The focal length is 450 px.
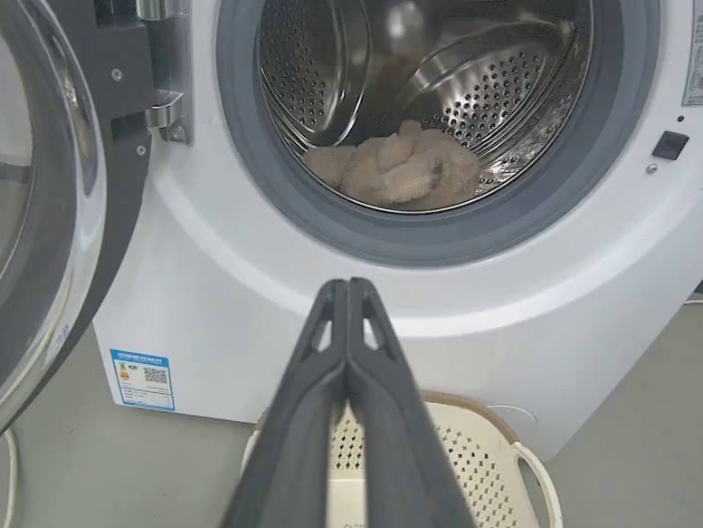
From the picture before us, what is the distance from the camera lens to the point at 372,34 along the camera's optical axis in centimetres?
65.4

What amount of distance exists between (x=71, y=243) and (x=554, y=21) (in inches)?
26.95

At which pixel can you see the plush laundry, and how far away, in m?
(396, 170), 0.536 m

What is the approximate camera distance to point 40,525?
481 millimetres

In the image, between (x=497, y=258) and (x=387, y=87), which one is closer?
(x=497, y=258)

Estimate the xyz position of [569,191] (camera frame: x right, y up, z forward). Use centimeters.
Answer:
(19.3, 6.4, 38.8)

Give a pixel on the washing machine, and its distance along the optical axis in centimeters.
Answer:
[602,250], 41.9 centimeters

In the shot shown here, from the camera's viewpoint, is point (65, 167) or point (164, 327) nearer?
point (65, 167)

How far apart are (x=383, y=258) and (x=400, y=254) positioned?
18 millimetres

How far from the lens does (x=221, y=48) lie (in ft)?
1.095

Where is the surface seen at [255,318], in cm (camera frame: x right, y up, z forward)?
(-10.4, -5.8, 47.2)

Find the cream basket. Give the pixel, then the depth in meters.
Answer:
[483,457], 0.527 meters

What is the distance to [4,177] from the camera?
0.246 m

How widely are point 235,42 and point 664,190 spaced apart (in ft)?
1.251

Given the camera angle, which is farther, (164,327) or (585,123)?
(164,327)

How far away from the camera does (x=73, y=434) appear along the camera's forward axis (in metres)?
0.567

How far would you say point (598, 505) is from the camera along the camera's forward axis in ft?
1.981

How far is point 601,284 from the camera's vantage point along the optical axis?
16.56 inches

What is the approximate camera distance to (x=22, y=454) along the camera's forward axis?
0.538m

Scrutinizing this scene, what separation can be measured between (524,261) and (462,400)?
19.2 cm
